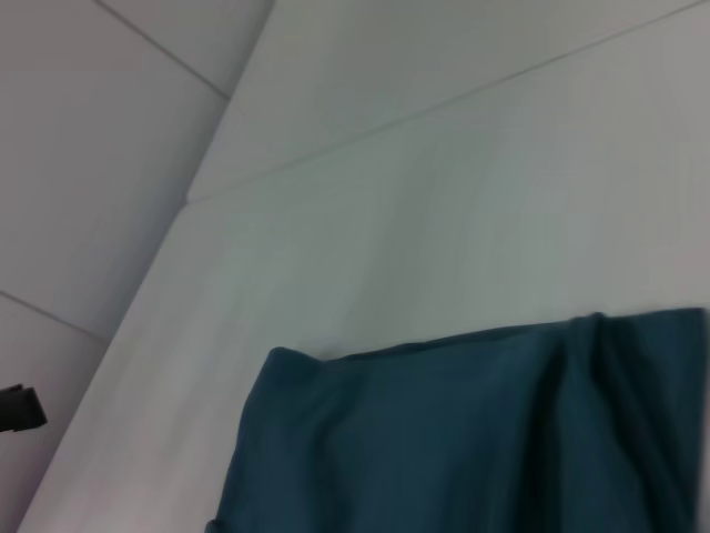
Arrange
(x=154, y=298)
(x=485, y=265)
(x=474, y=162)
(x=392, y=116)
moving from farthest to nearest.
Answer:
(x=154, y=298) > (x=392, y=116) > (x=474, y=162) > (x=485, y=265)

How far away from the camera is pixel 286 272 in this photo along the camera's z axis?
0.588 meters

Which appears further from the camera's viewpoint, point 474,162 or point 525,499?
point 474,162

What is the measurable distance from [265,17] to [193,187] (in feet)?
1.093

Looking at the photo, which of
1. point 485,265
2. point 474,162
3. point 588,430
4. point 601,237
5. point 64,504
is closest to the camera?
point 588,430

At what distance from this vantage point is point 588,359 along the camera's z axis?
302 mm

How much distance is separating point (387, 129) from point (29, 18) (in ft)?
1.808

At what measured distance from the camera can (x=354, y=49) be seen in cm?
72.0

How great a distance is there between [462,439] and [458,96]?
11.22 inches

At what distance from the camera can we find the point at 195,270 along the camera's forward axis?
0.752 metres

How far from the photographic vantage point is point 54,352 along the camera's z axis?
0.861 meters

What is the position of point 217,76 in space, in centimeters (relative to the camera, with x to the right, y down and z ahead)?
(-21.4, -29.0, 101.0)

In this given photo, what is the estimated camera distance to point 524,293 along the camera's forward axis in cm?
36.8

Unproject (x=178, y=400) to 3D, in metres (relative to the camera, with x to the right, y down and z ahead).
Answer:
(-0.169, 0.120, 0.622)

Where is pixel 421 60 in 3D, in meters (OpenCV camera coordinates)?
(0.052, -0.184, 0.594)

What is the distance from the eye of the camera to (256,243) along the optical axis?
0.664 metres

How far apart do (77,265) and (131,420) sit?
289 millimetres

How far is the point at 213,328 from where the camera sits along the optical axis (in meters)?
0.643

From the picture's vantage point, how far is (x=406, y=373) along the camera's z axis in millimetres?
390

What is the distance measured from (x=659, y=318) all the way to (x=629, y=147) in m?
0.113

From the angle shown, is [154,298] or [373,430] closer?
[373,430]

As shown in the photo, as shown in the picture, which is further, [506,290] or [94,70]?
[94,70]

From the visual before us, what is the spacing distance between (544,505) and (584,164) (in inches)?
7.59
